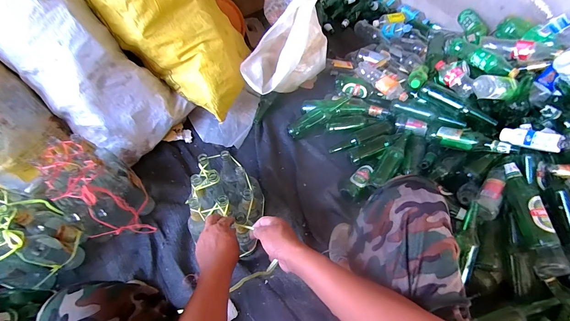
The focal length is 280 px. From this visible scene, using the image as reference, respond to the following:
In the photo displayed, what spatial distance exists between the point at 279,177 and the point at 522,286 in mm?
774

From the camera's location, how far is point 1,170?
83.4 cm

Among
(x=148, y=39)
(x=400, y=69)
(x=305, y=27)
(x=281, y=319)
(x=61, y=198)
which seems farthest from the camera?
(x=400, y=69)

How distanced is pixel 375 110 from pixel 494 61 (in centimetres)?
40.0

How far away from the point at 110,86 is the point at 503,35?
54.07 inches

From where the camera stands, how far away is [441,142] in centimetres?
99.0

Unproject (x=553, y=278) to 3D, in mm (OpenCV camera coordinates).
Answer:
(736, 324, 769)

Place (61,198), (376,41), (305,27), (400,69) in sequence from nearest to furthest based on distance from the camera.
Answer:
(61,198) → (305,27) → (400,69) → (376,41)

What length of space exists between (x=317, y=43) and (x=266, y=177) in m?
0.552

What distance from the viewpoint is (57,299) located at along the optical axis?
350 millimetres

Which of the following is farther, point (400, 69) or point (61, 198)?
point (400, 69)

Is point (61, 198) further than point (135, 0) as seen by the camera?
No

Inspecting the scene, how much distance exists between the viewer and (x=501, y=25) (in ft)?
3.434

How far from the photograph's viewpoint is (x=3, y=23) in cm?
75.6

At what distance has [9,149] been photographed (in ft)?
2.692

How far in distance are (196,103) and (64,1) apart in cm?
45.1

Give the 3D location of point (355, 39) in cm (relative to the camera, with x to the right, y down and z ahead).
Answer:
(36.3, -62.3, 144.7)

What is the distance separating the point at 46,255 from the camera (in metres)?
0.771

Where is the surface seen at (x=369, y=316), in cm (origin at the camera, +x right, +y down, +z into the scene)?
(11.1, 20.6, 37.1)

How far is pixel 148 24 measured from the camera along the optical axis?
2.883 feet

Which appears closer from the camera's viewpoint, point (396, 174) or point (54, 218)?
point (54, 218)

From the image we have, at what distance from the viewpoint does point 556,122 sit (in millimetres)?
837

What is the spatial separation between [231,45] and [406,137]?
716 millimetres
